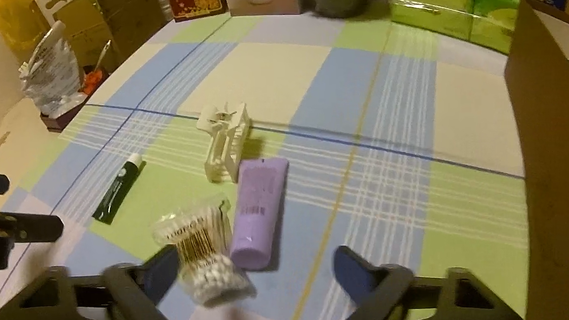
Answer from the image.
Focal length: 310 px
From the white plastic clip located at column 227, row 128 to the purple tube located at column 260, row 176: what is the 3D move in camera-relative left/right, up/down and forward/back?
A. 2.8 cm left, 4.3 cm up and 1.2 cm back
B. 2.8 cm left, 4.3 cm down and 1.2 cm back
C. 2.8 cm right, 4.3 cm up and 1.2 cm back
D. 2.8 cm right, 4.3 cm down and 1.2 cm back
D
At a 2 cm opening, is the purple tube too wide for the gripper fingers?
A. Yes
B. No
A
